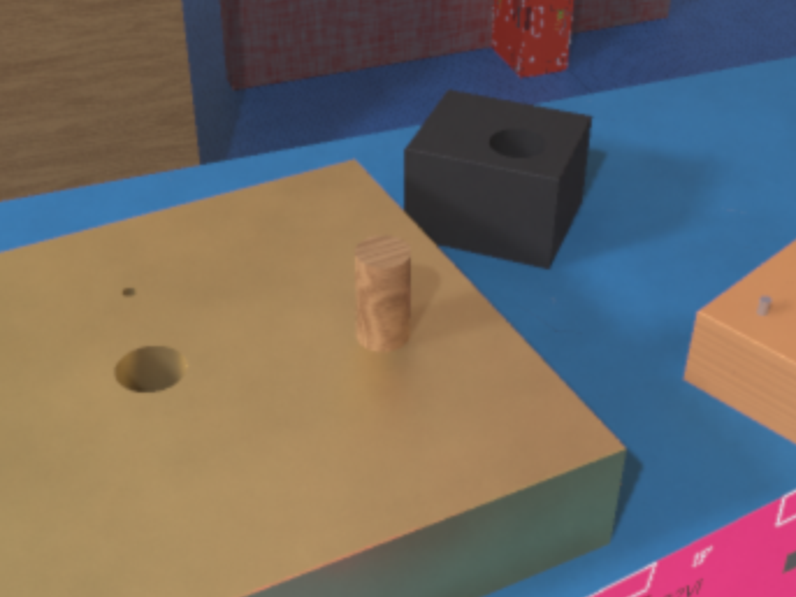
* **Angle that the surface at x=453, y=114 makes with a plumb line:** 90 degrees
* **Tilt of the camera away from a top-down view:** 53 degrees
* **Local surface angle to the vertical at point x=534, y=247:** 0 degrees
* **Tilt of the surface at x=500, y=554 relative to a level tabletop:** 90 degrees
